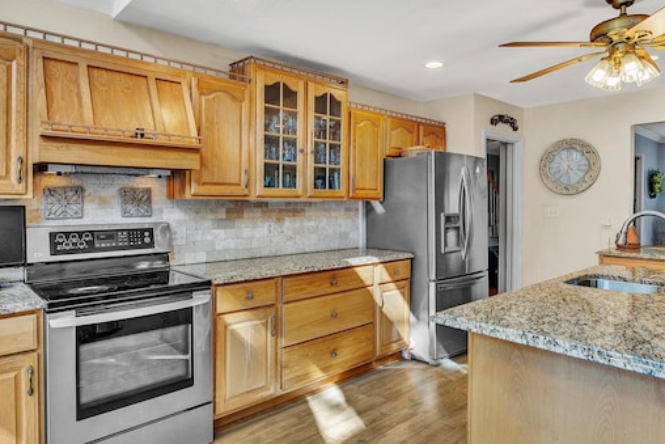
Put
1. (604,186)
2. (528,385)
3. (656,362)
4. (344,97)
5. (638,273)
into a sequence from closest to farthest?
(656,362) → (528,385) → (638,273) → (344,97) → (604,186)

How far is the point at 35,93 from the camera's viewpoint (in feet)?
6.73

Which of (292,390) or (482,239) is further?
(482,239)

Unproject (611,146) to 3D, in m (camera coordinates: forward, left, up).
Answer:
(4.31, -2.72, 0.74)

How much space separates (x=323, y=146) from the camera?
336 cm

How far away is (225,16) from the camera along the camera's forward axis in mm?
2535

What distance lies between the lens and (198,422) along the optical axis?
7.76 feet

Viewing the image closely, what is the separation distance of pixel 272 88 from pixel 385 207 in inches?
57.2

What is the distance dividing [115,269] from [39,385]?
759mm

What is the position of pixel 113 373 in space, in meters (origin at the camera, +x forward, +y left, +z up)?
(2.09, 1.03, -0.71)

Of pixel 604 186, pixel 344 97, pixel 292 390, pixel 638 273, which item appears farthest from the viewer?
pixel 604 186

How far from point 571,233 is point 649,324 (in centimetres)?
349

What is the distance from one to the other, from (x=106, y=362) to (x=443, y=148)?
350 cm

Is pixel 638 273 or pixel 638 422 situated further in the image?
pixel 638 273

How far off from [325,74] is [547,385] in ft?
8.95

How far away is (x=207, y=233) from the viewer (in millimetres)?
2992

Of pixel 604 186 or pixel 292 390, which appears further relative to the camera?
pixel 604 186

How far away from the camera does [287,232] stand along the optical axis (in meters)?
3.49

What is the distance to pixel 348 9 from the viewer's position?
2461mm

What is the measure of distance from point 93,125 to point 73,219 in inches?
23.3

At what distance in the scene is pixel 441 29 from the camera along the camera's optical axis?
2737 millimetres

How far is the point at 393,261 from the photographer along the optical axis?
348cm

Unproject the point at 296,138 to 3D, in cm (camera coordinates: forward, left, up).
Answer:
(312, 25, 59)
